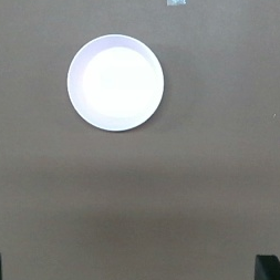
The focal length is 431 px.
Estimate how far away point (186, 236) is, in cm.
58.6
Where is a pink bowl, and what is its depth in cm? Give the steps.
Position in the image: (115, 82)
Endpoints: (66, 82), (164, 82)
Apparent size = 164 - 66 = 98 px
Physical size ≈ 12.5 cm
Distance = focal length × physical size / apparent size = 431 × 12.5 / 98 = 55.0 cm
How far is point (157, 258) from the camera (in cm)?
58.9
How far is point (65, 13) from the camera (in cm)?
56.1
